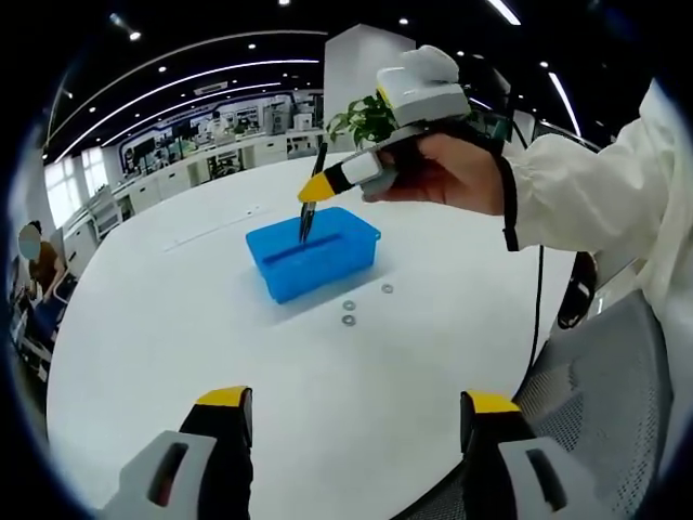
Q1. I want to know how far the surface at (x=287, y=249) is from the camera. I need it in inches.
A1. About 14.0 inches from the camera.

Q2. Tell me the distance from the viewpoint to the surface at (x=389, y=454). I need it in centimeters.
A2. Maybe 15.1 centimeters.

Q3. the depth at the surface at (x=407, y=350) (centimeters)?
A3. Depth: 23.4 centimeters.

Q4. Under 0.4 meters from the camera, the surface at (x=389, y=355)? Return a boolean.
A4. true

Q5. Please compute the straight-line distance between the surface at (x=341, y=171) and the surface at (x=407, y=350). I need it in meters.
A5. Estimated: 0.190 meters.

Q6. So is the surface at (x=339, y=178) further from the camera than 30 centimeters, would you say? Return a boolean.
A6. false

